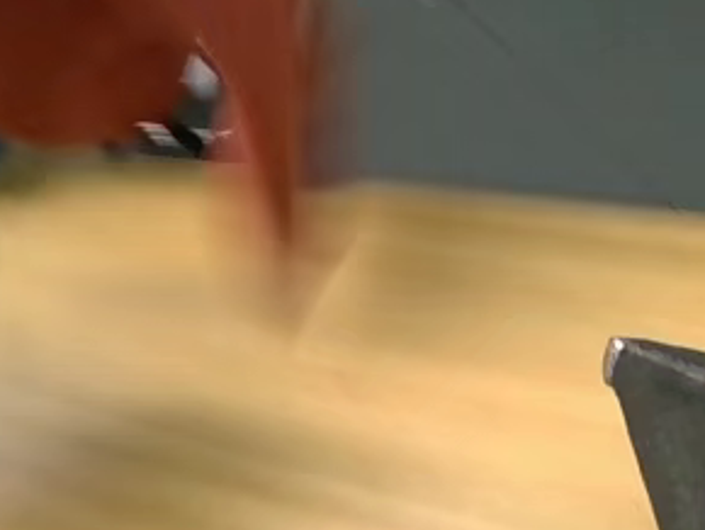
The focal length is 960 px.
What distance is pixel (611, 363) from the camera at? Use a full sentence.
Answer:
The z-distance from the camera to pixel (611, 363) is 4.2 inches.
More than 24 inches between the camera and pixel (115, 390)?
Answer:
No
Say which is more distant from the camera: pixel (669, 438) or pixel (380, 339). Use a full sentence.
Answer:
Between pixel (669, 438) and pixel (380, 339), the object deeper in the scene is pixel (380, 339).
